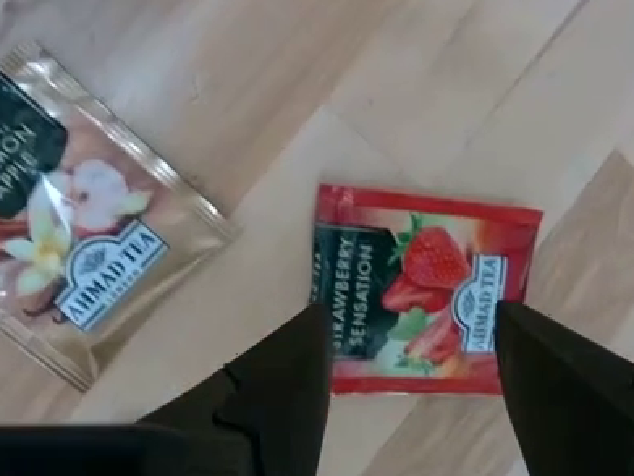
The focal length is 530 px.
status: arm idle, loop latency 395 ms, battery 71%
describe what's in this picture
Two Ahmad Tea sachets, one gold and one red, lie on a light wood surface with black gripper fingers reaching in from the bottom.
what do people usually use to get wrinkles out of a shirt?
an iron
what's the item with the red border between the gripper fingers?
a strawberry tea sachet
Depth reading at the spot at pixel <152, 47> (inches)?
6.0 in.
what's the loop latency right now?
395 ms
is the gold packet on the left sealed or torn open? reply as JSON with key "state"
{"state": "sealed"}
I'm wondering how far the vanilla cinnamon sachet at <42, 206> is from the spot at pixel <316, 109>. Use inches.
3.2 in.
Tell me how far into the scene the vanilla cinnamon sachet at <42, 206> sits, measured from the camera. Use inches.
5.9 in.
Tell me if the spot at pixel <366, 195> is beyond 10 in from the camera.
No.
